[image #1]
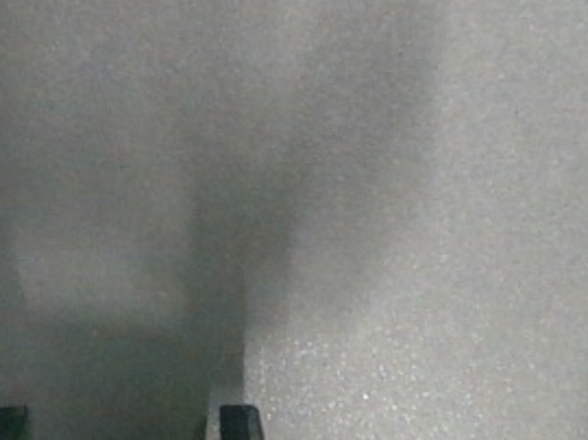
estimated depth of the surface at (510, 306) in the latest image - 17.1 cm.
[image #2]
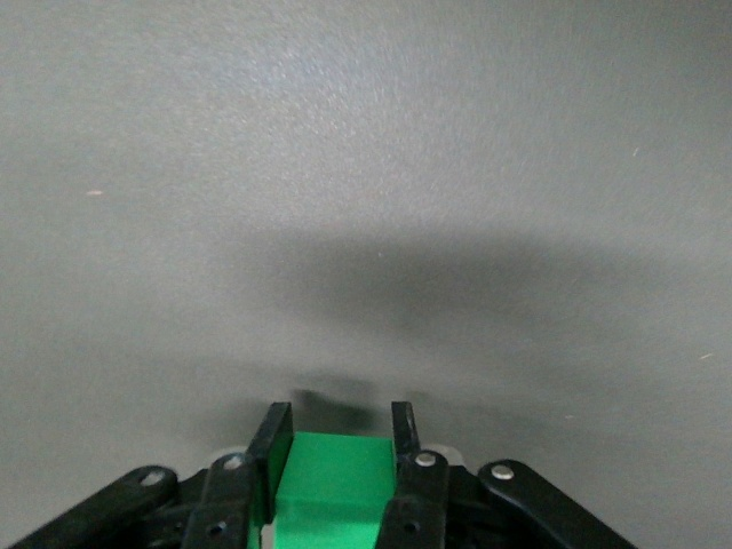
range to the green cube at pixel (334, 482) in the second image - 12.9 cm.
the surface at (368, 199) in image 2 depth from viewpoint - 15.2 cm.
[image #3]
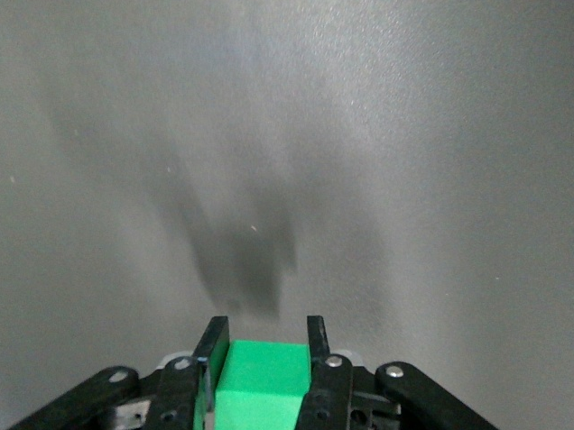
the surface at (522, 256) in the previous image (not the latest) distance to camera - 15.4 cm.
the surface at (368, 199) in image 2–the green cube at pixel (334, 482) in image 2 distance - 9.0 cm.
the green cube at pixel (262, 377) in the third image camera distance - 12.6 cm.
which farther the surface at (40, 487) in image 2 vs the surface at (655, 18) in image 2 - The surface at (40, 487) in image 2.
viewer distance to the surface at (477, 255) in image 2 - 15.5 cm.
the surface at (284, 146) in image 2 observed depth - 15.0 cm.
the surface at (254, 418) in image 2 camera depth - 17.1 cm.
